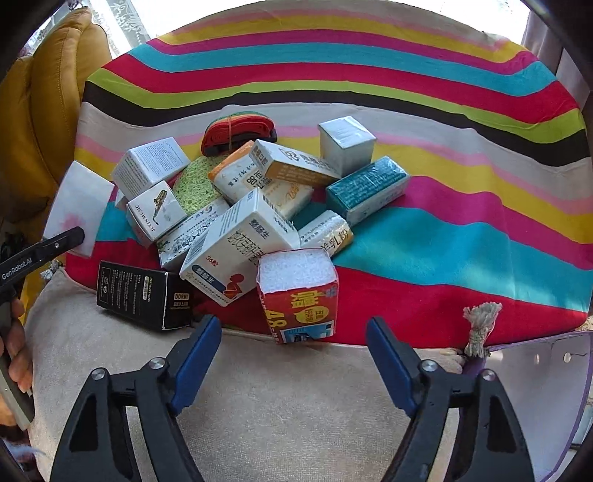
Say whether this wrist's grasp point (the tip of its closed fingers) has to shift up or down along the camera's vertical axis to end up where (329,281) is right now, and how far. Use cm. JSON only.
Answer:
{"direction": "up", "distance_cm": 2.5}

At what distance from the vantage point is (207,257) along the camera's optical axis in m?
0.13

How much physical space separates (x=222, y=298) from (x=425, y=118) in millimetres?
318

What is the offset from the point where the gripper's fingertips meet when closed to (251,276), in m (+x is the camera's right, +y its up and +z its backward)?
(-0.026, 0.025, -0.008)

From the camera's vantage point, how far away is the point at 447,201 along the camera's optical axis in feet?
0.57

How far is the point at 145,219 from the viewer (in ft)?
0.51

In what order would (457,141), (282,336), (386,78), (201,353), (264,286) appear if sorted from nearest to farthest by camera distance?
1. (201,353)
2. (264,286)
3. (282,336)
4. (457,141)
5. (386,78)

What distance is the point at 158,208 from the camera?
163 millimetres

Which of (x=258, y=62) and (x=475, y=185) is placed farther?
(x=258, y=62)

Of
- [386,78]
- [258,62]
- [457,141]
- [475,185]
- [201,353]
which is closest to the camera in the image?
[201,353]

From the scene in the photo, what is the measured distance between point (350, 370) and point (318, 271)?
6.5 centimetres

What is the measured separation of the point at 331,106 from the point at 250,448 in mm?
336

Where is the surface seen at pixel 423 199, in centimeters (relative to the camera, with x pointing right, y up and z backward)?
(11.6, 5.0, -17.3)

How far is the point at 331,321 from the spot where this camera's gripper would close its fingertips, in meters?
0.02

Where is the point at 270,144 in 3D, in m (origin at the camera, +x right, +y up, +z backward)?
(-0.016, 0.079, -0.148)

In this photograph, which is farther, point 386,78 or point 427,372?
point 386,78

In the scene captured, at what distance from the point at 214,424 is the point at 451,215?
0.767ft

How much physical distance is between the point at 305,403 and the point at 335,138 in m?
0.18

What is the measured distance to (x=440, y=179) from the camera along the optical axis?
7.18 inches

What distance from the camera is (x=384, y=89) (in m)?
0.26

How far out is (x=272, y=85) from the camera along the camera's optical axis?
29.3 centimetres

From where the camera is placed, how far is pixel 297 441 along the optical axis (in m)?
0.08

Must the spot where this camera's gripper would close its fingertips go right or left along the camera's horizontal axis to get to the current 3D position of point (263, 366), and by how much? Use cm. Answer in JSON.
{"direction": "left", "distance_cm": 1.8}

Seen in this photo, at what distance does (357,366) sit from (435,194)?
163mm

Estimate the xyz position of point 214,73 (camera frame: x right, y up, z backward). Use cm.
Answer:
(-15.2, 35.6, -31.9)

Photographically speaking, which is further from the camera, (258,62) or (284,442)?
(258,62)

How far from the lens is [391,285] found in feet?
0.52
